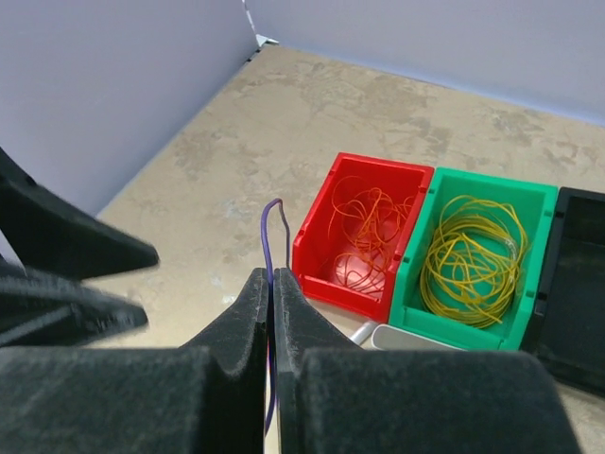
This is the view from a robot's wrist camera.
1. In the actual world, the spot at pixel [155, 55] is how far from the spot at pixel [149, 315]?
0.460 meters.
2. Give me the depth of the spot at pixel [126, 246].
0.231 meters.
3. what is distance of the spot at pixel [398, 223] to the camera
0.527 meters.
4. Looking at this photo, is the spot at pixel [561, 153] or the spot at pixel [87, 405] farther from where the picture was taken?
The spot at pixel [561, 153].
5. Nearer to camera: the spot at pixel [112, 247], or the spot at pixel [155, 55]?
The spot at pixel [112, 247].
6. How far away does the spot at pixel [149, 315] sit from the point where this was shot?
0.566 meters.
